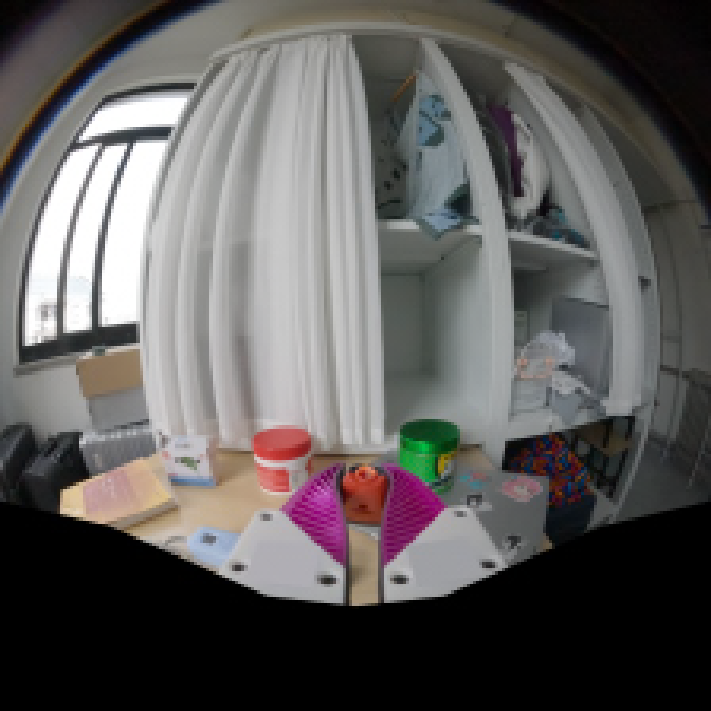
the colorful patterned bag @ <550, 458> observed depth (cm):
63.8
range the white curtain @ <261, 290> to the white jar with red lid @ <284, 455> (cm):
29.2
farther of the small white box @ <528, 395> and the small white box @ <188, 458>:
small white box @ <528, 395>
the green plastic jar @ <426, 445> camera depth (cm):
34.8
